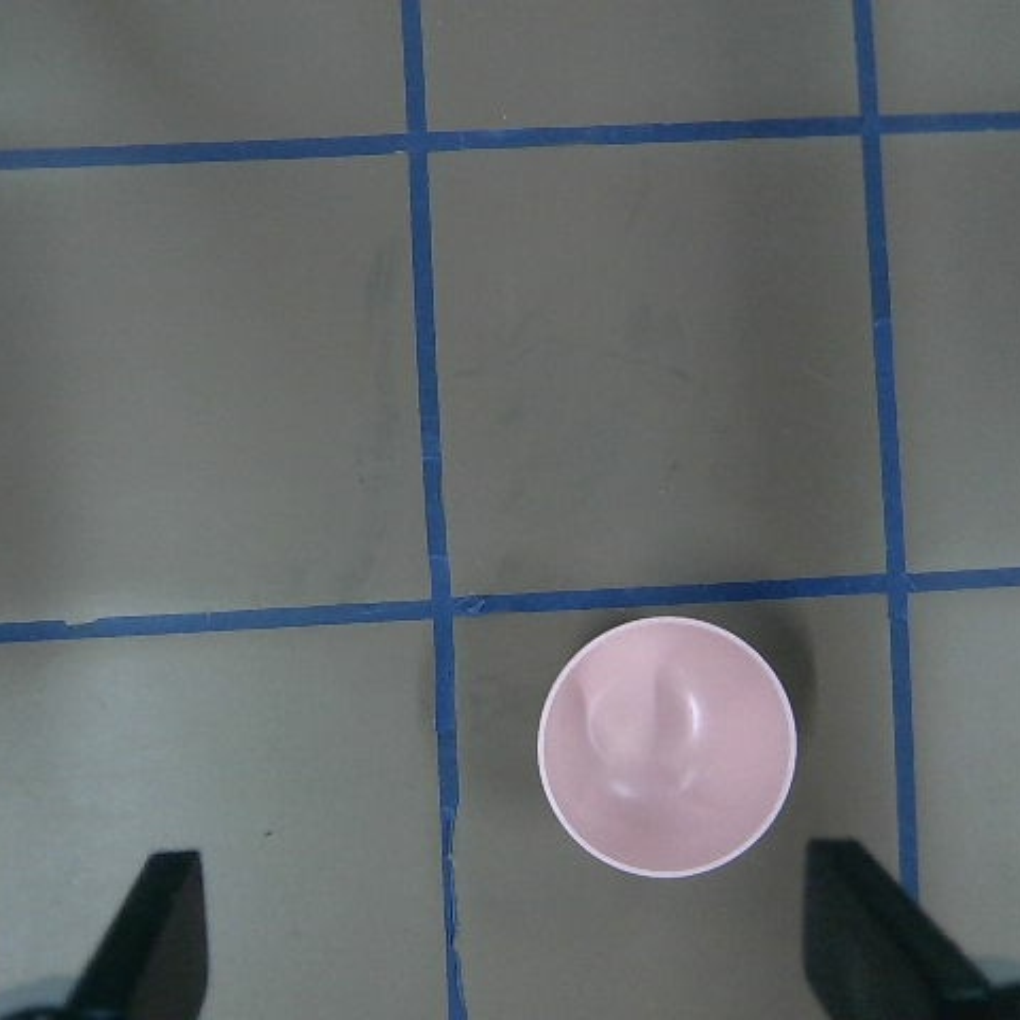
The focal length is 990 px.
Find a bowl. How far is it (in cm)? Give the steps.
Pixel: (668, 742)
Edges: (667, 617), (667, 876)
Apparent span = 876 - 617 = 259 px
Actual span ≈ 12.5 cm
Depth = focal length · actual span / apparent span = 990 · 12.5 / 259 = 47.8 cm
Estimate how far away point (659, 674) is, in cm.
50.6
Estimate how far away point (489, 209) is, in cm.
50.5
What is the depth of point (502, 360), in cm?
50.6
